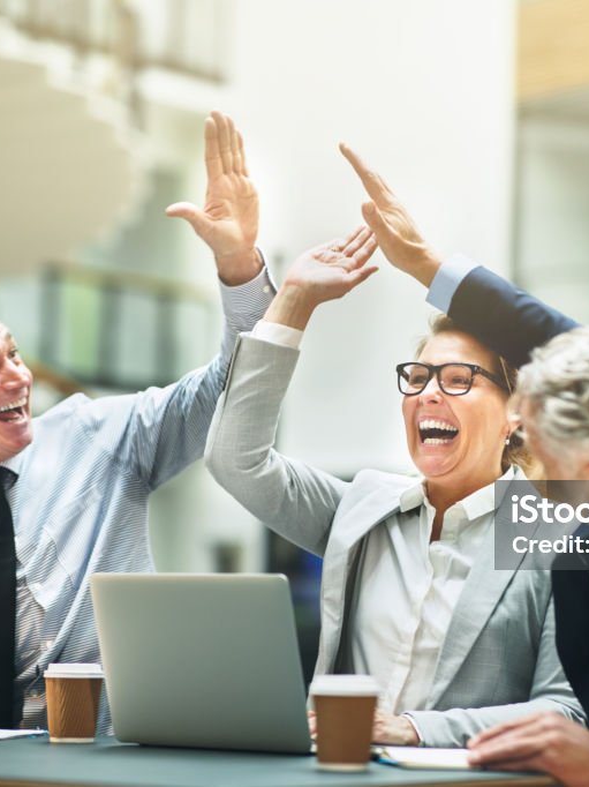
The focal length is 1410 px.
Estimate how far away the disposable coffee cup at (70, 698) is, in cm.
236.1
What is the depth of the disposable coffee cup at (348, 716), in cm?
193.0
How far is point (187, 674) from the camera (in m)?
2.184
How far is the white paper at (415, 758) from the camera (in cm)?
202.5
